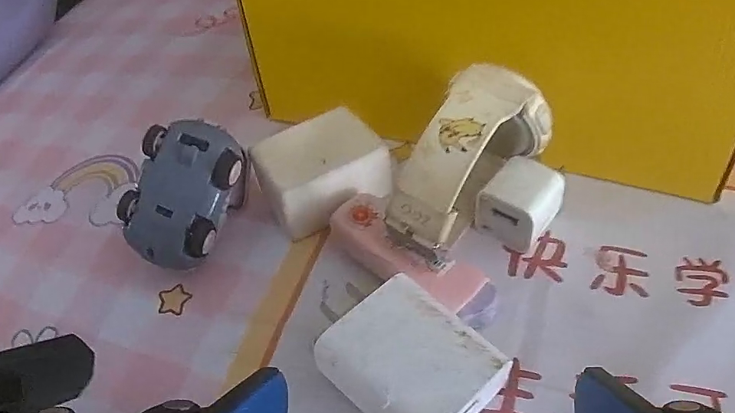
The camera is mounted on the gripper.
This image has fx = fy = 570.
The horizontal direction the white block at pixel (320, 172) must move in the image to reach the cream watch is right.
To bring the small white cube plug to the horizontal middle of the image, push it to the left.
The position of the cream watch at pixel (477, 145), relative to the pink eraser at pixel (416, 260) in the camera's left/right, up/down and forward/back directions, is 2.1 centimeters to the right, 4.0 centimeters up and 2.3 centimeters back.
